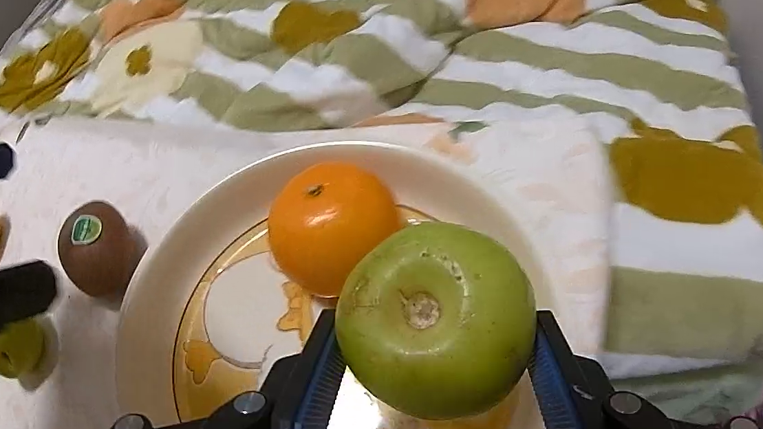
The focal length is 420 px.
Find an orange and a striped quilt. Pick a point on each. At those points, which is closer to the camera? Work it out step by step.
Orange: at (334, 227), depth ≈ 15.6 cm
Striped quilt: at (406, 35), depth ≈ 54.5 cm
Comparison: 15.6 < 54.5
Closer: orange
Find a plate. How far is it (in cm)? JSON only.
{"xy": [158, 296], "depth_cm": 17.1}
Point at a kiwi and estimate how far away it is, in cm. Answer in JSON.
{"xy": [93, 245], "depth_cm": 17.5}
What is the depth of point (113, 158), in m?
0.260
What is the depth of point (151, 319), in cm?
16.5
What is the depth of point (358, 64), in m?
0.491
